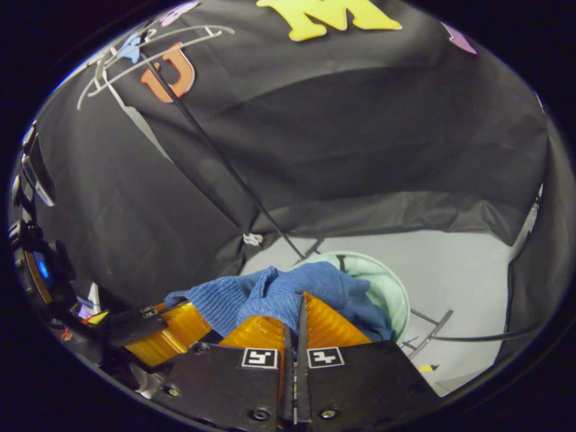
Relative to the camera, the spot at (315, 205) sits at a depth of 978 mm.
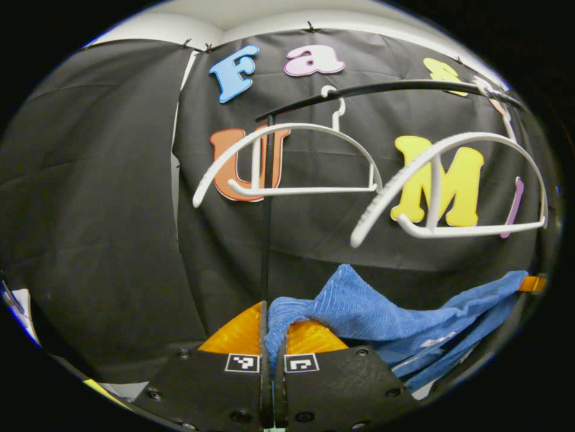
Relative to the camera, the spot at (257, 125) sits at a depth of 564 mm.
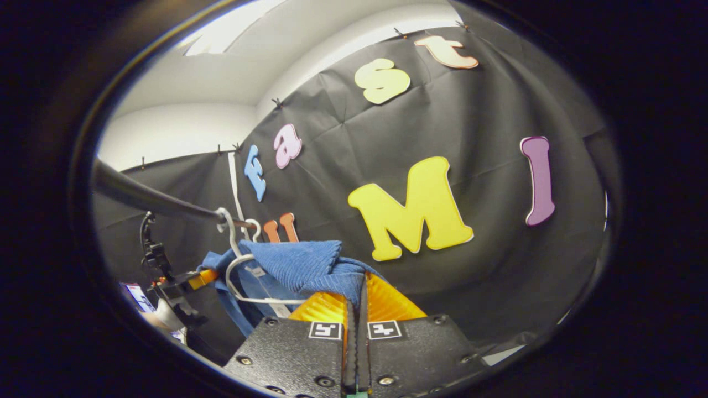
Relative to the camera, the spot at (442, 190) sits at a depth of 477 mm.
